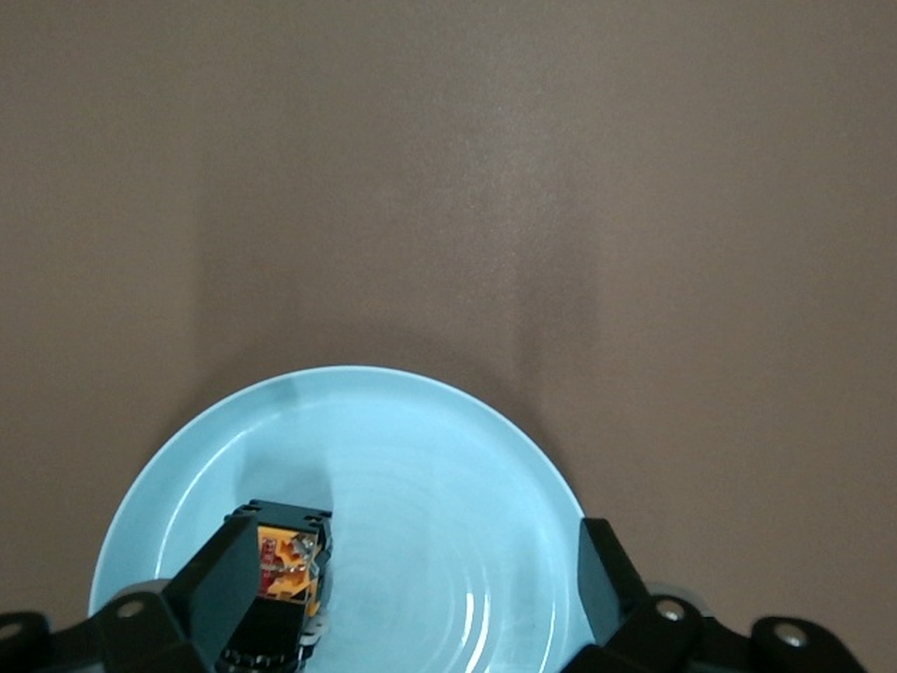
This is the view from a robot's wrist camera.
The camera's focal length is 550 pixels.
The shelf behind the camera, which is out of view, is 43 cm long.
Input: Would a 0.03 m advance of the TCP along its approach vector fall short of the blue plate at pixel (419, 477)? Reply YES or NO.
Output: YES
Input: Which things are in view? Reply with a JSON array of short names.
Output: ["light blue plate", "black object with orange and red parts", "black gripper fingers", "brown surface"]
Input: The point at pixel (288, 561) is on the left or the right of the end effector?
Output: Left
Input: Let me know the depth of the point at pixel (288, 561). In m, please.
Output: Approx. 0.185 m
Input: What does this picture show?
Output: A robot gripper's two black fingers reach over a light blue plate on a brown surface, with a small black object with orange and red parts on the plate beside the left finger.
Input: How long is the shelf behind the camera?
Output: 43 cm
